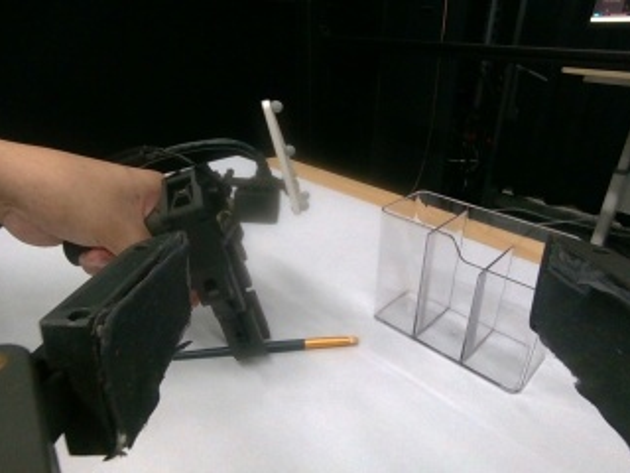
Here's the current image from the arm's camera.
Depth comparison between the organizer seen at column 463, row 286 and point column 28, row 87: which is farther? Point column 28, row 87.
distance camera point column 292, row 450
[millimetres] 258 mm.
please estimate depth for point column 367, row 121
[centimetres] 155.5 cm.
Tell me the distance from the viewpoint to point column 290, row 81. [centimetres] 163.6 cm.
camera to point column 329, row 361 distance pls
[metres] 0.325 m.
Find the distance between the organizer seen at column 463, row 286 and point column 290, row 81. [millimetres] 1492 mm.
